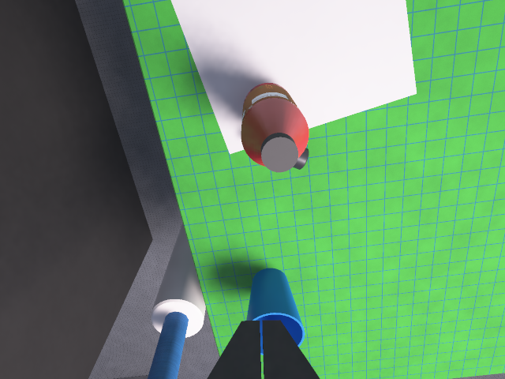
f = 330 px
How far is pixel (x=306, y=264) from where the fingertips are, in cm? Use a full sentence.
From the end effector fingertips to pixel (x=306, y=264) it is 44.1 cm.

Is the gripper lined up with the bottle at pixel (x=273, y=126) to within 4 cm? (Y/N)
Y

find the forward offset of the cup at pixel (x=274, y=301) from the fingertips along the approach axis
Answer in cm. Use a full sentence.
The forward distance from the fingertips along the approach axis to the cup at pixel (x=274, y=301) is 27.2 cm.

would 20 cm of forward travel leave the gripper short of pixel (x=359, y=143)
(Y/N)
Y

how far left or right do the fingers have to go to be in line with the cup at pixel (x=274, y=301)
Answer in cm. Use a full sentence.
The lateral offset of the cup at pixel (x=274, y=301) from the gripper fingertips is 2.8 cm to the right.

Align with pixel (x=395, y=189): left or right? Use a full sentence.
To reach pixel (x=395, y=189), the hand has to go right.

